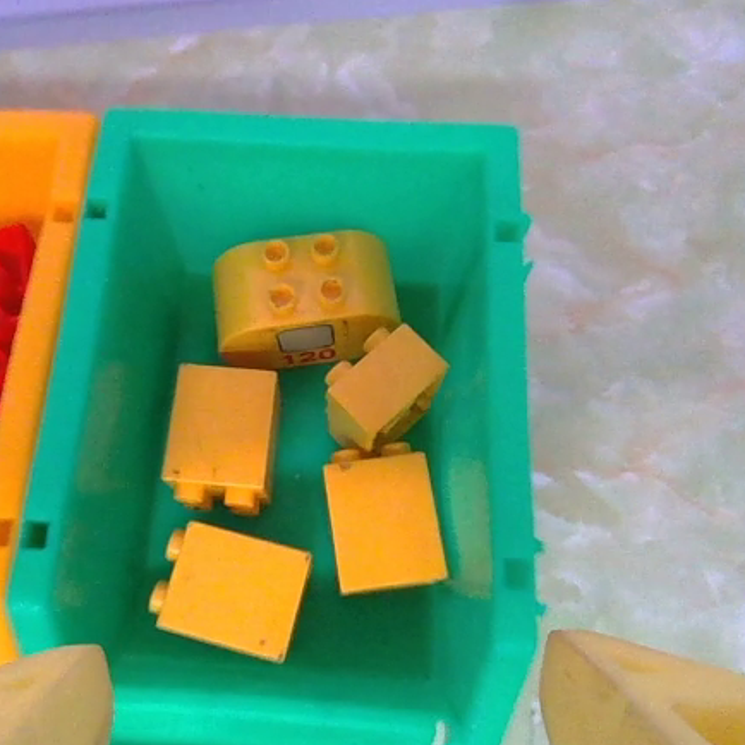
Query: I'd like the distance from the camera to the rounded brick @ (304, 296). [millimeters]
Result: Approximately 214 mm
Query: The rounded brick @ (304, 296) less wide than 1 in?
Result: No
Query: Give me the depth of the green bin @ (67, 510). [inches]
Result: Approximately 6.3 in
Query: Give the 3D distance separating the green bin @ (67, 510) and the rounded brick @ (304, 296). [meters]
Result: Approximately 0.098 m
